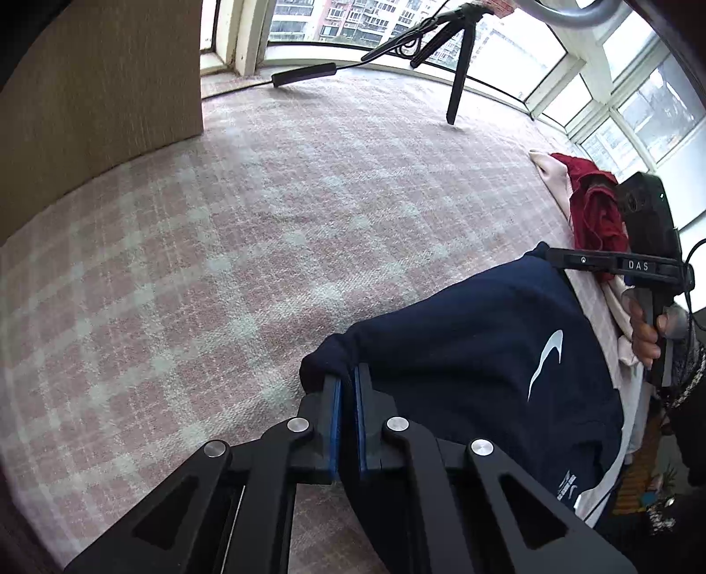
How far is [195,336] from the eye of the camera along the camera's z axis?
0.125 meters

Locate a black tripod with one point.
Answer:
(462, 70)

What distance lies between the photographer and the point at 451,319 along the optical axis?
5.53 inches

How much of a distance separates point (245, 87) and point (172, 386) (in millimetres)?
288

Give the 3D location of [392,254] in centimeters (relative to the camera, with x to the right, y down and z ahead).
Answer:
(2.9, -2.9, 18.1)

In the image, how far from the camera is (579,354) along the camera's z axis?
0.593ft

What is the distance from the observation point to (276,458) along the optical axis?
0.064 metres

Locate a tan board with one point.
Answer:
[102, 88]

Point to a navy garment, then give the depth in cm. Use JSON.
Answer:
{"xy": [485, 353], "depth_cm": 13.4}

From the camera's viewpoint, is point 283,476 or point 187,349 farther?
point 187,349

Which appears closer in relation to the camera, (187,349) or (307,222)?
(187,349)

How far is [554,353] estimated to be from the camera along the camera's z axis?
6.65 inches

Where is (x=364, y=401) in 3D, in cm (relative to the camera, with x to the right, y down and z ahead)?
(0.5, 3.7, 9.2)

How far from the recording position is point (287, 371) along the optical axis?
13.5cm

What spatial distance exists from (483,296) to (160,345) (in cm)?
18.7

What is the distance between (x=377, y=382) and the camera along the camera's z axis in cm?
13.0

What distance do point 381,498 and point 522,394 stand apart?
0.343 feet

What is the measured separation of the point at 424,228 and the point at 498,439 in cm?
15.8

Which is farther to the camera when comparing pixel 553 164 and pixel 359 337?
pixel 553 164

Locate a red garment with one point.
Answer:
[591,207]

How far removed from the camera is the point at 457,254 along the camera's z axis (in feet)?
0.663
